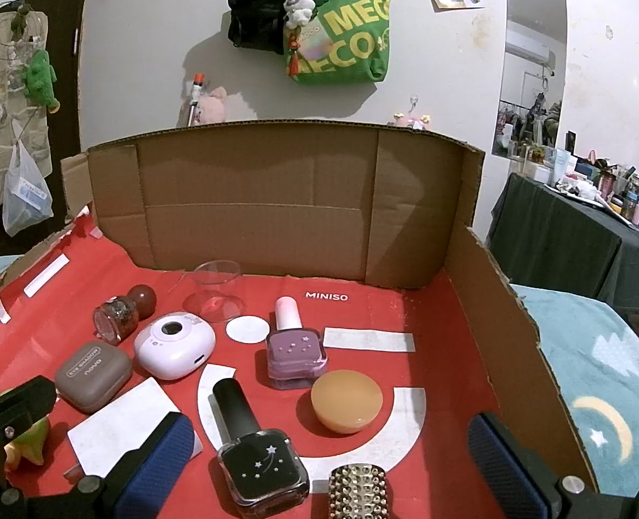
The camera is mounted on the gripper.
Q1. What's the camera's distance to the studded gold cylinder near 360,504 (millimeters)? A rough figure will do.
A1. 100 millimetres

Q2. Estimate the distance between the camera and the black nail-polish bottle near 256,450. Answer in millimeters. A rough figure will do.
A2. 124 millimetres

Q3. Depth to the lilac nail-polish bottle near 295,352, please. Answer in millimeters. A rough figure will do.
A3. 186 millimetres

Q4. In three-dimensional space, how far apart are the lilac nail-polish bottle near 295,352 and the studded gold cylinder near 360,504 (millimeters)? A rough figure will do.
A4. 98 millimetres

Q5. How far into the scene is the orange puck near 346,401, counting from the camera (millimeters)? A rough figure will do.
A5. 157 millimetres

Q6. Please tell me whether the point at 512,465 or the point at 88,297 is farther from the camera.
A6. the point at 88,297

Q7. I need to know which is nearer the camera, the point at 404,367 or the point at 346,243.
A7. the point at 404,367

